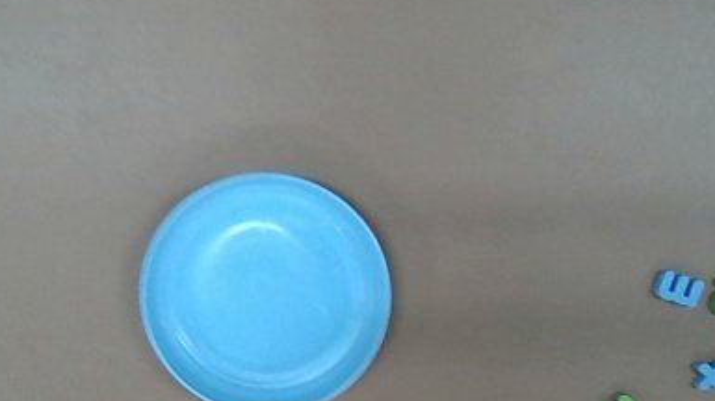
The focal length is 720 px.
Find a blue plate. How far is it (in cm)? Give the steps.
Pixel: (264, 283)
Edges: (140, 294), (390, 294)
Apparent size = 390 − 140 = 250 px
Actual size ≈ 20.2 cm
Distance from the camera = focal length × actual size / apparent size = 720 × 20.2 / 250 = 58.2 cm
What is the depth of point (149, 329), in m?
0.582
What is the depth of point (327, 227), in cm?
58.7
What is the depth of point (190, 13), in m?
0.560
